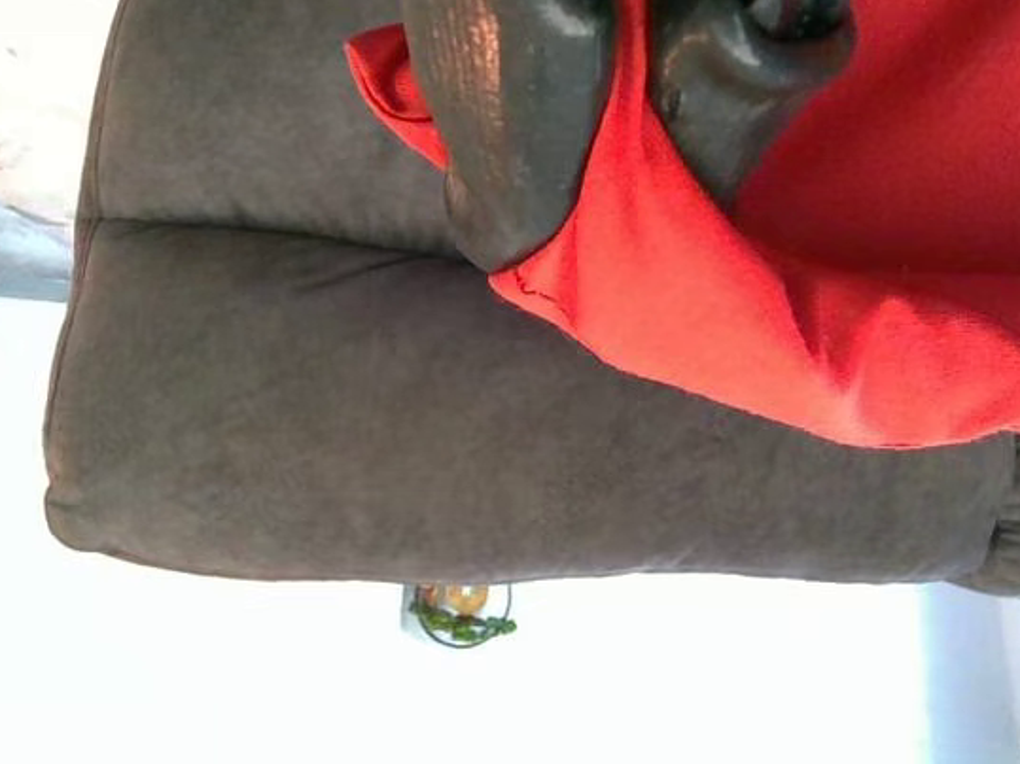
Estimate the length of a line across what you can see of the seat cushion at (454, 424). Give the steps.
Physical size: about 67.9 cm
Edges: (54, 383), (1008, 483)
Size in the image = sqrt((1008 - 54)^2 + (483 - 383)^2) = 959 px
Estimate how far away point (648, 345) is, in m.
0.070
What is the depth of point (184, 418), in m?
0.438
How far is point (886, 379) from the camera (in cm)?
7.4
